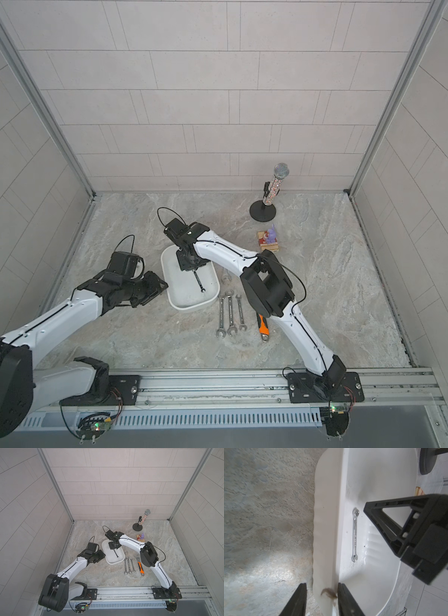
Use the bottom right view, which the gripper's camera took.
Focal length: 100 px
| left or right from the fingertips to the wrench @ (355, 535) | right |
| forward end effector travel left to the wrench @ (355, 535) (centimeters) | 9.4 |
